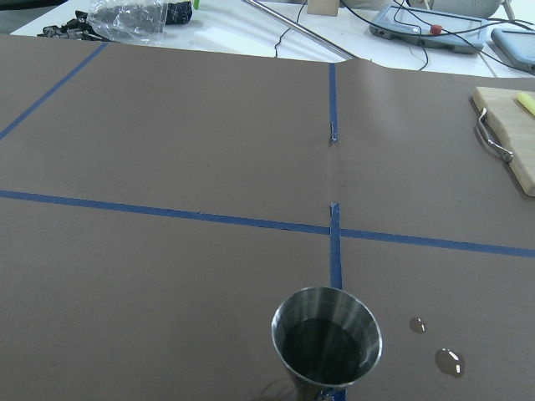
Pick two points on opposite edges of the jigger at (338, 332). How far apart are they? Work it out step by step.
True size ~ 5.0 cm
Endpoints: (280, 358), (374, 318)
Size in the image = sqrt((374 - 280)**2 + (358 - 318)**2) = 102 px
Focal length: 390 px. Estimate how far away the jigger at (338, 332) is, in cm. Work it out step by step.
Depth = focal length * true size / size in the image = 390 * 5.0 / 102 = 19.1 cm
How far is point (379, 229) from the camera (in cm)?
37.9
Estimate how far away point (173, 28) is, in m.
1.029
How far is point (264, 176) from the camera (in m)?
0.432
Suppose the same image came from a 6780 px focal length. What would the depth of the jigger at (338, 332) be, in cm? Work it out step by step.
Depth = focal length * true size / size in the image = 6780 * 5.0 / 102 = 332.4 cm
